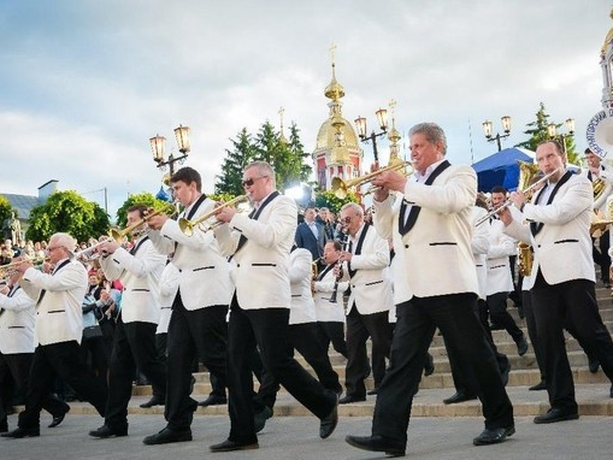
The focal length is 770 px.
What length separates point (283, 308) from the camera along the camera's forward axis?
267 inches

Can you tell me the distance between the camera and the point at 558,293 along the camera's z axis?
7022 millimetres

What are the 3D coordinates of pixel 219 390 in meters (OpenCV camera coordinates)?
(-1.21, 2.25, 10.78)

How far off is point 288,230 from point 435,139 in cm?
158

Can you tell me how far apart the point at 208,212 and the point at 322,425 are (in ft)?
7.33

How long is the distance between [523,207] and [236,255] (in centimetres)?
284

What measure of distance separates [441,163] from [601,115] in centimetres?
1000

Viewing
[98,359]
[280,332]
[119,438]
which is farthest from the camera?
[98,359]

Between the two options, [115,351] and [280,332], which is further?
[115,351]

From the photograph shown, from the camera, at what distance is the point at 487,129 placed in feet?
111

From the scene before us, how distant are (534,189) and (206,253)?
3278 mm

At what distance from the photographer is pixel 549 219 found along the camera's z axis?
22.8 ft

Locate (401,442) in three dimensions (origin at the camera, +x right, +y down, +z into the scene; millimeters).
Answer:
(682, 1525, 5546)

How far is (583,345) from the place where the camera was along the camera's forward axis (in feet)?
24.2

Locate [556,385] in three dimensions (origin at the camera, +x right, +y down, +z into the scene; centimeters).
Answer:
(220, 137, 683)

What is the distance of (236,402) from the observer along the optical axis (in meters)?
6.66

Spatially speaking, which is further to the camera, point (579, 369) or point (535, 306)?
point (579, 369)

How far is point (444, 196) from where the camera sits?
5.63 meters

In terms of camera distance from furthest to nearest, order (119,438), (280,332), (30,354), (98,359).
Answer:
(98,359) → (30,354) → (119,438) → (280,332)

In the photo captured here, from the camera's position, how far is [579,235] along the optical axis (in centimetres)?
710

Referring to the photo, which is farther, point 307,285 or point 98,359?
point 98,359

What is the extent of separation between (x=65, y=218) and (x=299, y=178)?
79.9ft

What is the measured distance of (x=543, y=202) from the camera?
23.8 feet
